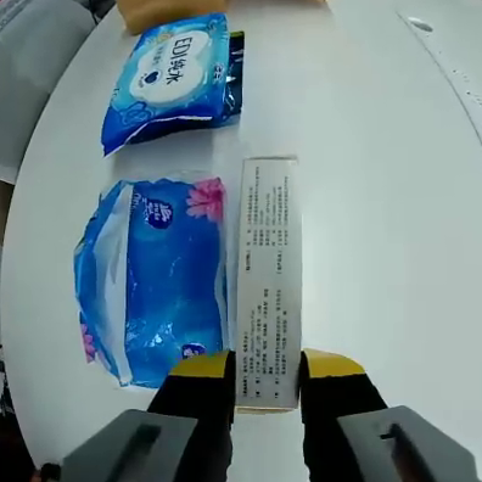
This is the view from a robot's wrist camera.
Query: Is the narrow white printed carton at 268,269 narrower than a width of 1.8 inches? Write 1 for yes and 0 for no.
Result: 1
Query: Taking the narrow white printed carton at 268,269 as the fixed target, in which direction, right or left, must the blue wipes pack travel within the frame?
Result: right
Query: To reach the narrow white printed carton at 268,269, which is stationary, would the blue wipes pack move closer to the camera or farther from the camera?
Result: closer
